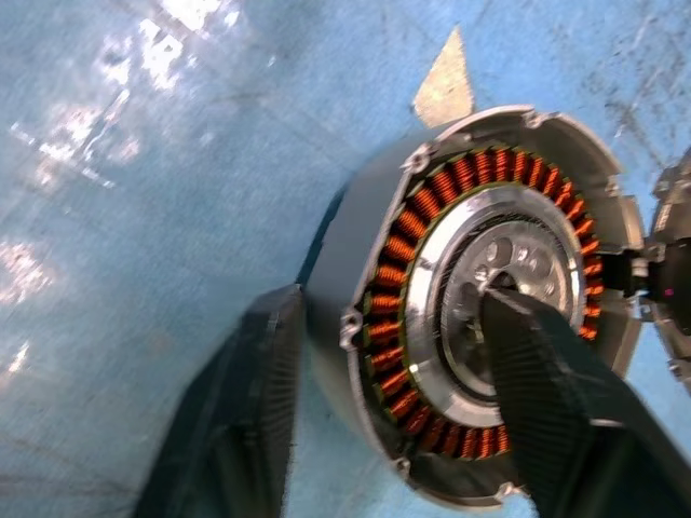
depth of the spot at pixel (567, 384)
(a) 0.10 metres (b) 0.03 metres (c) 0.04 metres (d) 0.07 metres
(d) 0.07 metres
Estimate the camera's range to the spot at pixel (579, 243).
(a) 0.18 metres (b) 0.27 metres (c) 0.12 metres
(c) 0.12 metres
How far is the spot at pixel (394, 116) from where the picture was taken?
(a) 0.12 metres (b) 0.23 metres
(a) 0.12 metres
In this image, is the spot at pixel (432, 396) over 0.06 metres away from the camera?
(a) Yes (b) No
(a) Yes
